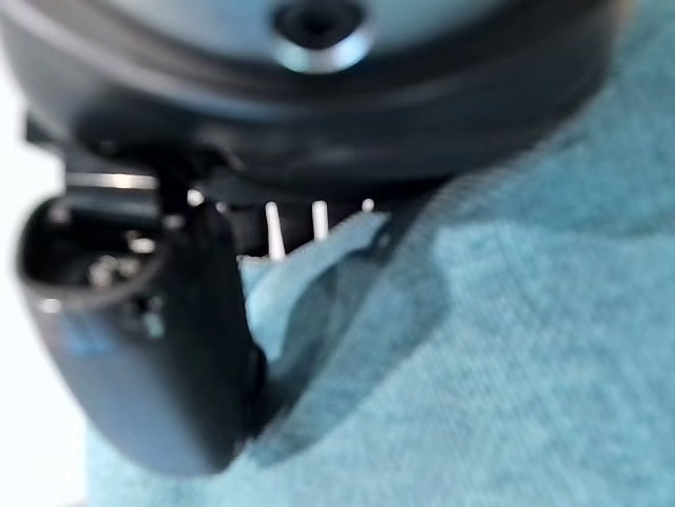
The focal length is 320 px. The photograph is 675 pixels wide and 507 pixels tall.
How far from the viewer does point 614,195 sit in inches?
2.82

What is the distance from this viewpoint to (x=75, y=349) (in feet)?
0.207

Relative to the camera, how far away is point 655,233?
6.7 cm

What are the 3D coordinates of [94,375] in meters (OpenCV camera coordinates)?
(-0.051, 0.023, 0.067)

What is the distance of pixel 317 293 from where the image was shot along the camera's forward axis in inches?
4.43

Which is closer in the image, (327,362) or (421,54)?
(421,54)

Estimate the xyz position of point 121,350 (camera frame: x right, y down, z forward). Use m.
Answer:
(-0.043, 0.017, 0.064)

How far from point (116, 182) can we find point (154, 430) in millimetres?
59

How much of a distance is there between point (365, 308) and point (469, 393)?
3.6cm

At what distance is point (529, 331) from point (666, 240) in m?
0.033

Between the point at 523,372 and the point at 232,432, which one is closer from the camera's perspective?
the point at 523,372

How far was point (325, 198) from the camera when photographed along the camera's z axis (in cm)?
7.9

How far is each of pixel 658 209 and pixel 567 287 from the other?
24 mm

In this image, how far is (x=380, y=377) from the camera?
9.2cm

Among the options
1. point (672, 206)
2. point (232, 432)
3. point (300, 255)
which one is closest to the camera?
point (672, 206)

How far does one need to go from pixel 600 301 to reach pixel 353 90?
68 millimetres

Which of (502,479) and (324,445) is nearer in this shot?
(502,479)

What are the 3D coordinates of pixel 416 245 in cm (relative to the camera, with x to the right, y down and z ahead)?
(2.3, -0.5, 9.2)

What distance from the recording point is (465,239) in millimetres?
83

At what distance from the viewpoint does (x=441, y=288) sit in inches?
3.41

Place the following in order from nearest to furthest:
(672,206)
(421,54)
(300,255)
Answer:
1. (421,54)
2. (672,206)
3. (300,255)

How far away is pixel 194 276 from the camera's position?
0.234ft
